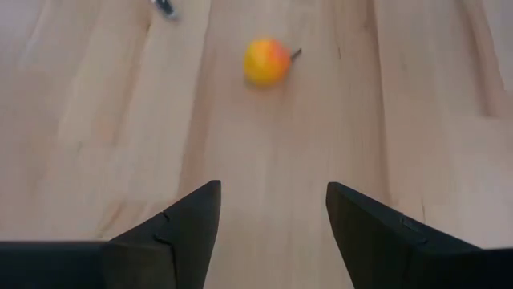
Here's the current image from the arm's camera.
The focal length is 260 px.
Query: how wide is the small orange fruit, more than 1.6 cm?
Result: yes
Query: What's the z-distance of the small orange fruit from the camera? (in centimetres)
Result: about 17.4 cm
